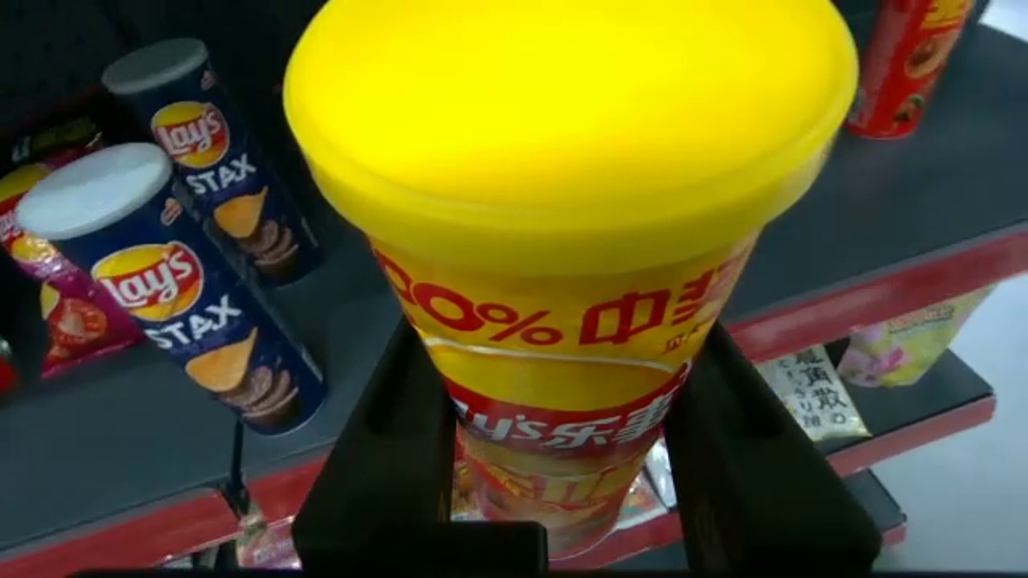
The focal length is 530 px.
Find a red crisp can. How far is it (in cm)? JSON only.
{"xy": [919, 24], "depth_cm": 44.0}
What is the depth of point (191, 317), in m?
0.298
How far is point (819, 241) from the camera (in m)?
0.433
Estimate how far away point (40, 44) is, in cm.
42.5
